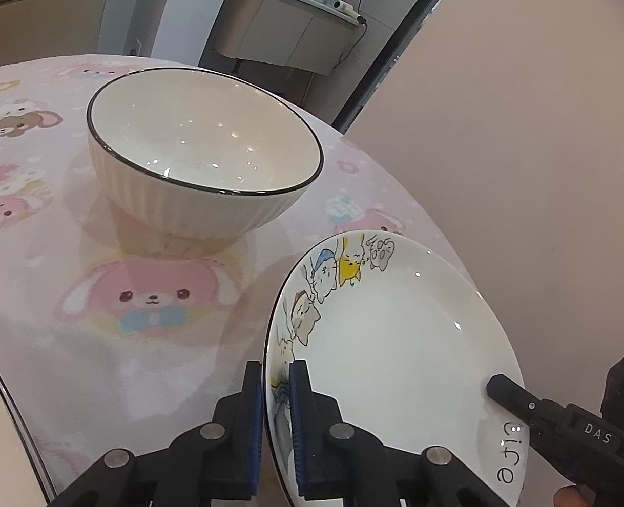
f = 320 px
What is the direct line distance between the pink cartoon tablecloth located at (113, 353) and the cartoon plate located at (394, 353) (centimetres)? Just the number. -> 15.1
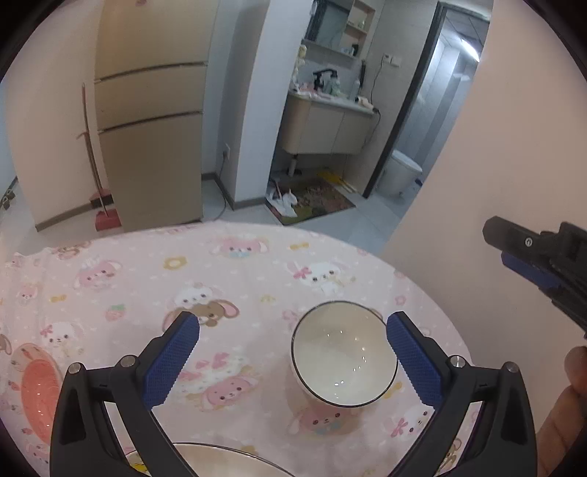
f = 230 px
What is the direct line distance between the surface at (310, 252) and the red broom located at (104, 216) (centimetres)? Just the number. -> 146.5
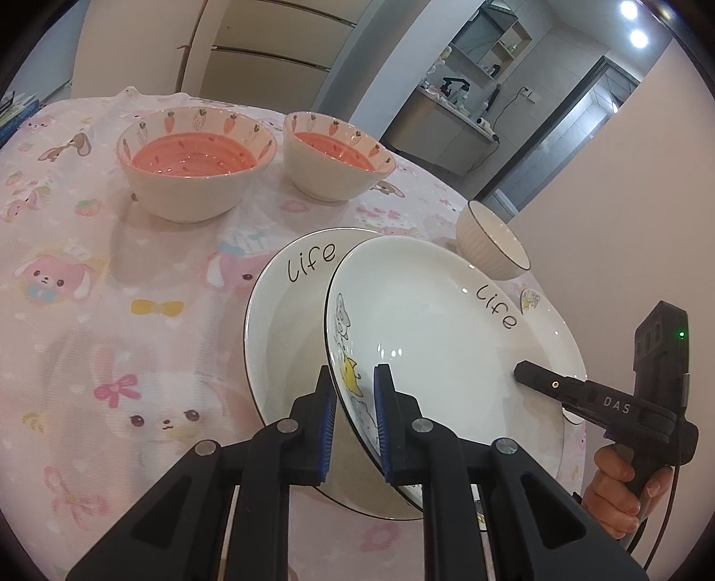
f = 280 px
What is the direct line distance between the surface at (483, 466) and the held plate located at (447, 335) (centimetres)? Just the number. -> 14.7
